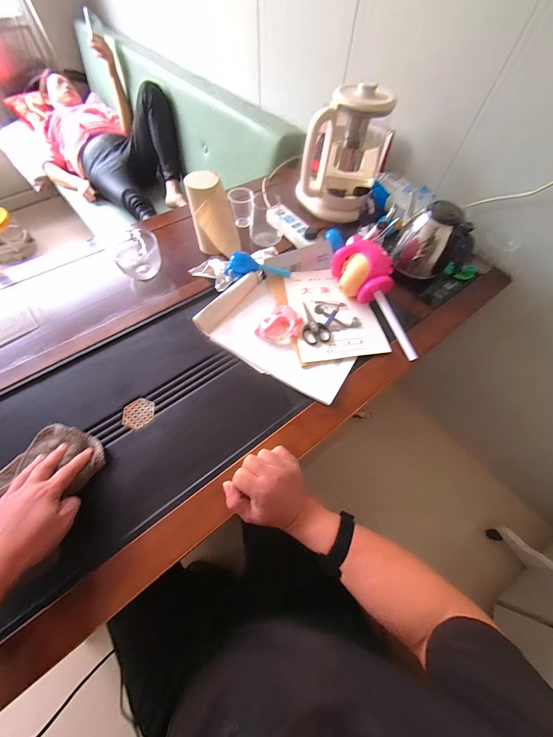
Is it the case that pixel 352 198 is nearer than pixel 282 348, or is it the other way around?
pixel 282 348

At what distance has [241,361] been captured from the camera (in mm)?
521

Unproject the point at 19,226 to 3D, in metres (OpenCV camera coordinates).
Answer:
(-1.789, -0.989, 1.762)

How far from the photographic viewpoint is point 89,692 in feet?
1.688

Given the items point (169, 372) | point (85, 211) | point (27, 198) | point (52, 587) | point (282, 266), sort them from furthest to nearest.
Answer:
1. point (27, 198)
2. point (85, 211)
3. point (282, 266)
4. point (169, 372)
5. point (52, 587)

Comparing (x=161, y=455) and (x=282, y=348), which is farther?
(x=282, y=348)

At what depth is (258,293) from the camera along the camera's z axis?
59.0 centimetres

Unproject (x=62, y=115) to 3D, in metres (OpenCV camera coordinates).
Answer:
(-1.190, -1.408, 1.407)

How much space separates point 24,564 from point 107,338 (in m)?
0.379

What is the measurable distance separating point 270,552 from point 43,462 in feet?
1.559

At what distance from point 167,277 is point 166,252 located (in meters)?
0.072

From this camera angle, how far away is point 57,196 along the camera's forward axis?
1810 millimetres

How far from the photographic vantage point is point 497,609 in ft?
2.915

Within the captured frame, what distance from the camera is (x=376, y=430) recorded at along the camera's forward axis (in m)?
1.488

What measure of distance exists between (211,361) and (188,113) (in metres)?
1.327

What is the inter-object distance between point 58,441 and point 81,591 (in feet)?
0.733

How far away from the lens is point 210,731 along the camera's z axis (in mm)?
270

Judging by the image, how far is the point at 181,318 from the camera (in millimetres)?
571

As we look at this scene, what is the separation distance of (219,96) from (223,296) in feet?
3.716

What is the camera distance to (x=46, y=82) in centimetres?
150.5

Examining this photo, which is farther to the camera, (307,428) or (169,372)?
(169,372)

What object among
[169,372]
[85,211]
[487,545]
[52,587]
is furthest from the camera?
[85,211]

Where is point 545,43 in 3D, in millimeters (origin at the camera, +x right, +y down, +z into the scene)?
(521, -629, 490)
